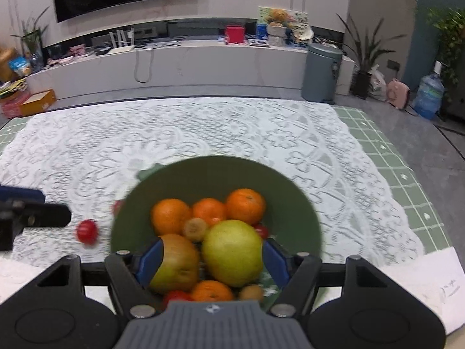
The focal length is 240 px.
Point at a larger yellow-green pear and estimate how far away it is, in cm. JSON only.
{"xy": [233, 253], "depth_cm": 22.0}
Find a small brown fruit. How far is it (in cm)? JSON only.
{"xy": [251, 292], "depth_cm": 21.8}
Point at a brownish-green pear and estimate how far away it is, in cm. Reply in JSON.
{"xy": [177, 264], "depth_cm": 20.4}
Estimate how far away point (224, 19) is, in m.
1.567
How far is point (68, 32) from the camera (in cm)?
151.9
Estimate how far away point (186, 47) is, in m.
1.492
